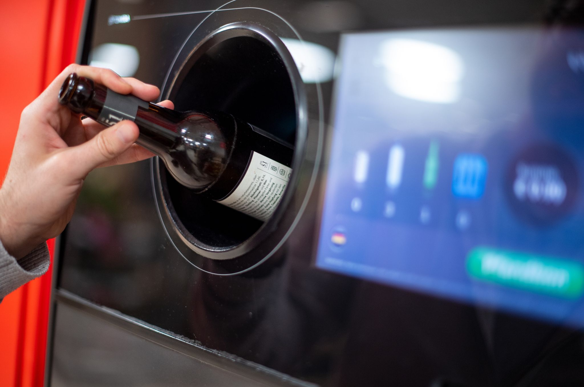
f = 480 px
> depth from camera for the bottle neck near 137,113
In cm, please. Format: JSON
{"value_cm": 34.0}
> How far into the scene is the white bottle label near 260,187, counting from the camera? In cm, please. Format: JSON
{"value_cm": 34.2}
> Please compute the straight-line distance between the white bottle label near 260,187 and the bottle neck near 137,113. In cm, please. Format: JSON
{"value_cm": 10.1}
